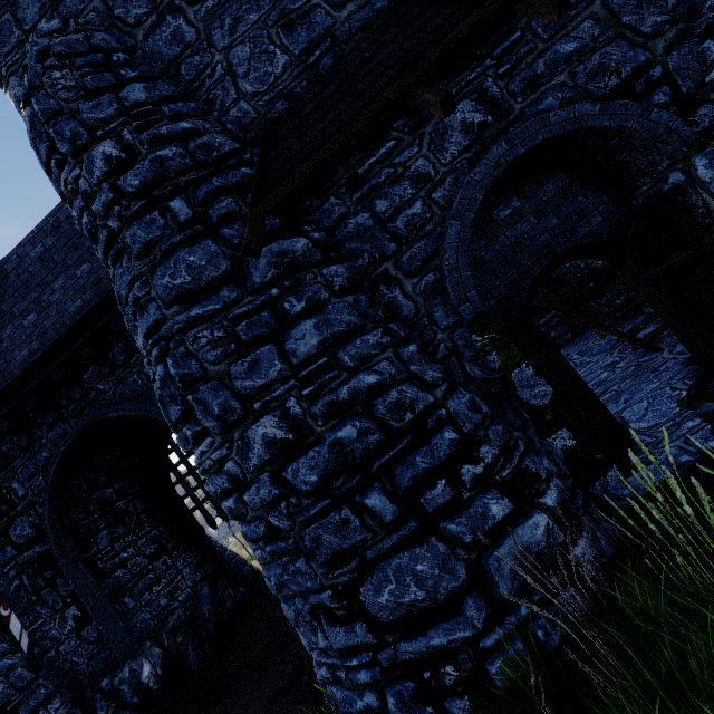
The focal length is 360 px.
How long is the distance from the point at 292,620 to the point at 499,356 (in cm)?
396

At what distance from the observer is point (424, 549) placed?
352 cm

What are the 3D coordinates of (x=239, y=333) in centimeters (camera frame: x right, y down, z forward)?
(-131, -27, 399)

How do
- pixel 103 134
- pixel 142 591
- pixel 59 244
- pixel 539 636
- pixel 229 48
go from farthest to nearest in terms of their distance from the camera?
pixel 142 591 > pixel 59 244 > pixel 229 48 > pixel 103 134 > pixel 539 636

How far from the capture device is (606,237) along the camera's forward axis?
5125 millimetres

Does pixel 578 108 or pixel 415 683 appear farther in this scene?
pixel 578 108

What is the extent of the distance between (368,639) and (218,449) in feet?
8.09

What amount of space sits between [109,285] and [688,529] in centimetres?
1081

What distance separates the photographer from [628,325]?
9.60 meters

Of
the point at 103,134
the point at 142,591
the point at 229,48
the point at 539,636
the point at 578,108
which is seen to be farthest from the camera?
the point at 142,591

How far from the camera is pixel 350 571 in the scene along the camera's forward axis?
3598 millimetres

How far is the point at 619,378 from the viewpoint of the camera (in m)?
7.28

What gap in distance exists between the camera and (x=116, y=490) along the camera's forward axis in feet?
36.4

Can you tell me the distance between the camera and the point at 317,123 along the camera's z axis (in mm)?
4152

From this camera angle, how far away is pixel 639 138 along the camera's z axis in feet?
14.1

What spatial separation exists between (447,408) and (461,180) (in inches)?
114

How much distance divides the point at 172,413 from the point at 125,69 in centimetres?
476

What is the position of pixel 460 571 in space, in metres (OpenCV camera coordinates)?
(1.00, 2.08, 3.46)

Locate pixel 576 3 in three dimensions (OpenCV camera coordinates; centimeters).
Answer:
(266, -428, 433)

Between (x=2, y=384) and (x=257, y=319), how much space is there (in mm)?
9027

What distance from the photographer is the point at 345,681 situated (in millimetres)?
3914

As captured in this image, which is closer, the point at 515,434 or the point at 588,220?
the point at 515,434

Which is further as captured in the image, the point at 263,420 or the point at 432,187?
the point at 432,187
